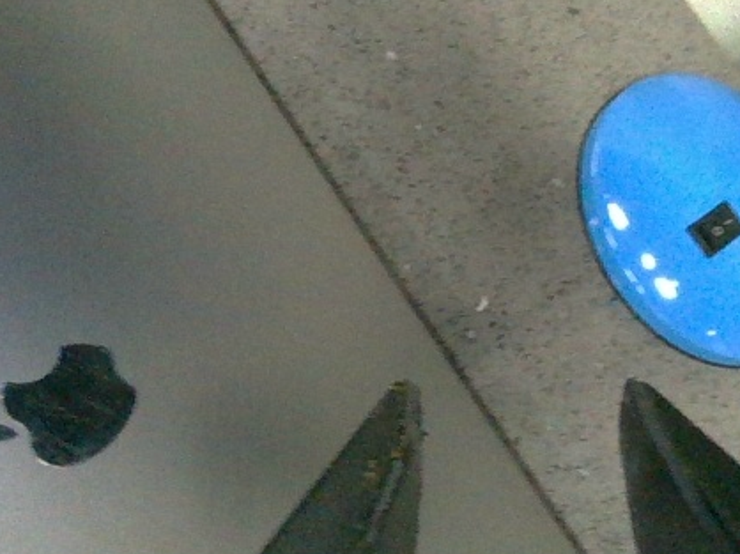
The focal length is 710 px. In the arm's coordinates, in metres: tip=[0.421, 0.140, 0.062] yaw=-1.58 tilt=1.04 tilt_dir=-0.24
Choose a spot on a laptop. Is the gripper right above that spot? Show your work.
Laptop: pixel (112, 218)
Going straight down, the gripper lands at: (306, 503)
Offset right in the picture: about -0.071 m
Offset up in the picture: about 0.079 m
Picture right, in the arm's axes = (cos(yaw), sin(yaw)) = (cos(-1.58), sin(-1.58)) = (-0.009, -1.000)
Picture up, in the arm's axes = (-sin(yaw), cos(yaw)) = (1.000, -0.009)
Move = offset right * picture right + offset up * picture up = -0.071 * (-0.009, -1.000) + 0.079 * (1.000, -0.009) = (0.080, 0.070) m
Target = tip + move = (0.421, 0.140) + (0.080, 0.070) = (0.501, 0.210) m
Length of the move = sqrt(0.080^2 + 0.070^2) = 0.106 m
Lined up (within 0.02 m)? 0.106 >= 0.02, so no
